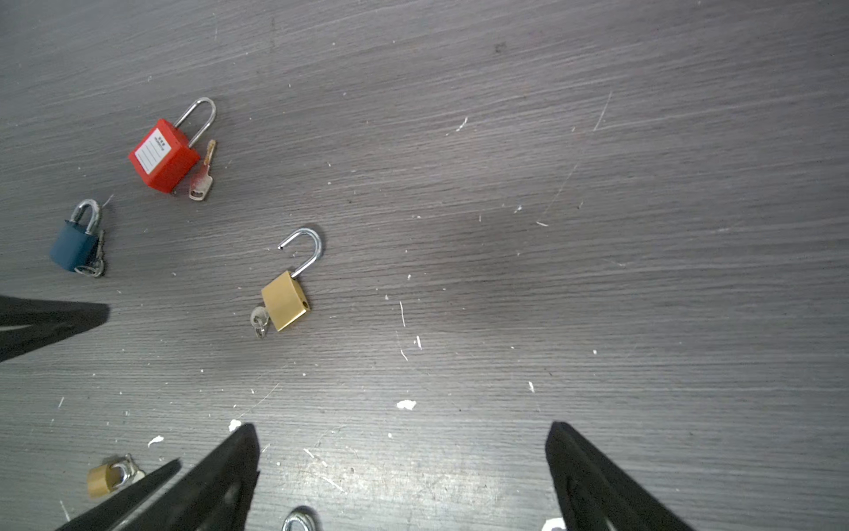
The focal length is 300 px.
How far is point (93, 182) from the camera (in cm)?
29.7
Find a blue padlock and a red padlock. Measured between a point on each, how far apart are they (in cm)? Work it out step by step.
Blue padlock: pixel (75, 244), depth ≈ 27.2 cm
Red padlock: pixel (163, 157), depth ≈ 25.3 cm
Difference in the image plane ≈ 11.8 cm
Depth difference = 27.2 − 25.3 = 1.9 cm
Straight-line distance = √(difference in the image plane² + depth difference²) = √(11.8² + 1.9²) = 12.0 cm
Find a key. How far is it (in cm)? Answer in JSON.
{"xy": [201, 181], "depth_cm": 26.4}
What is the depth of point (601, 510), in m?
0.070
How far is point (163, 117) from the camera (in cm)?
28.8
